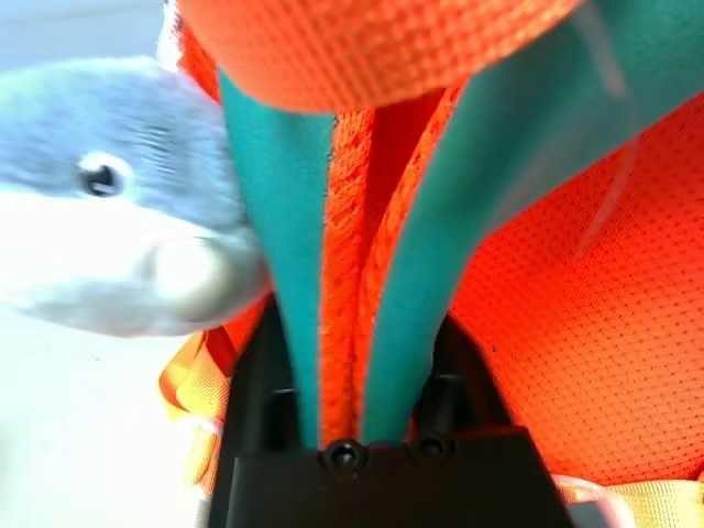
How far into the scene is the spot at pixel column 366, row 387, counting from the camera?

Roughly 3.3 inches

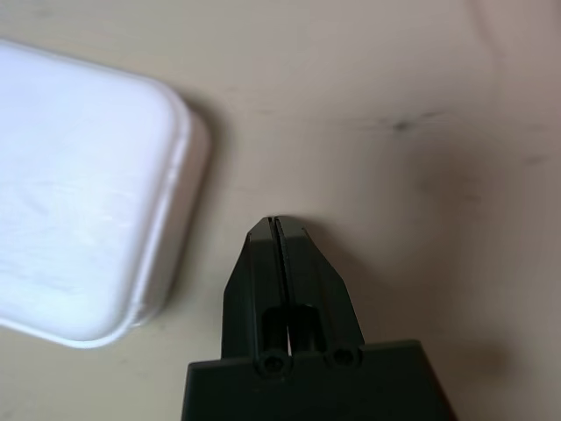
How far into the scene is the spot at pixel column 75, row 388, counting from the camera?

Roughly 6.3 inches

